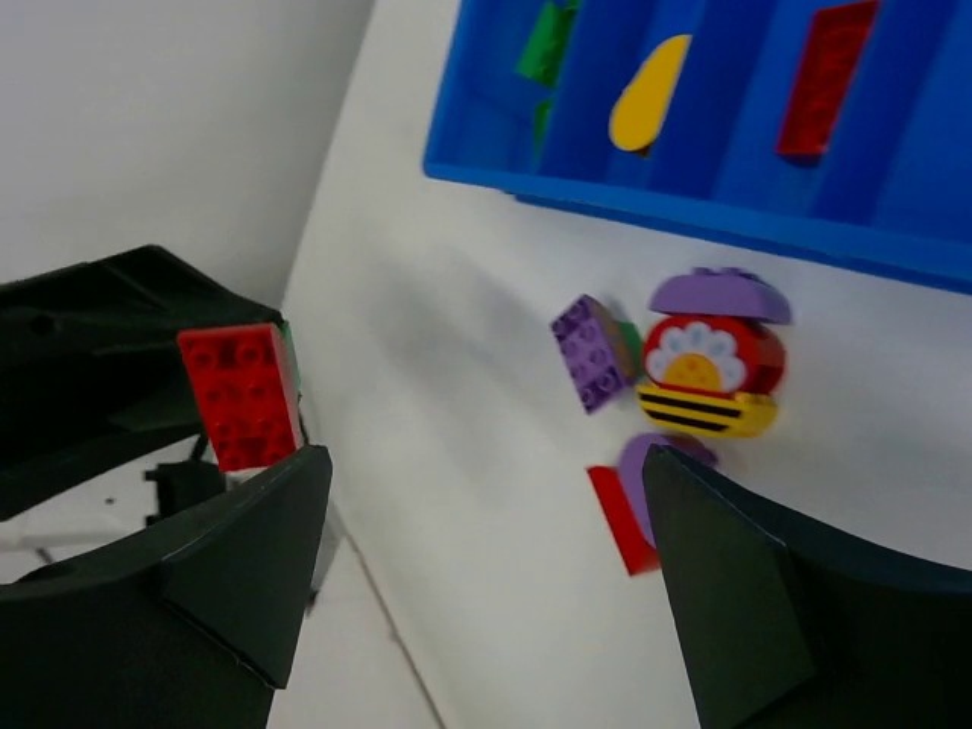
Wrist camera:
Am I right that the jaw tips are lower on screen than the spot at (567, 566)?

No.

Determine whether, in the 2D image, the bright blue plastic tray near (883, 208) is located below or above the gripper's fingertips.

Above.

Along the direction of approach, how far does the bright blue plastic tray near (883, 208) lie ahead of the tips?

14.1 centimetres.

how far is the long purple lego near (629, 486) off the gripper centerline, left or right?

Right by 7.4 centimetres.

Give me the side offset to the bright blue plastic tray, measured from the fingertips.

Right by 17.3 centimetres.

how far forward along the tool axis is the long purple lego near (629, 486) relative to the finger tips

8.1 centimetres.

